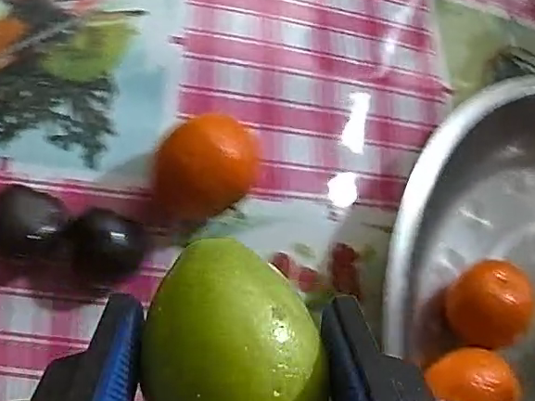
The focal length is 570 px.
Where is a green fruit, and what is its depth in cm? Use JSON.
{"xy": [233, 365], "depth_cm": 9.8}
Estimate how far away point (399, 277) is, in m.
0.180
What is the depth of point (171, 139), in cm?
18.0
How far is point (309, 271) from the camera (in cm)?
20.8
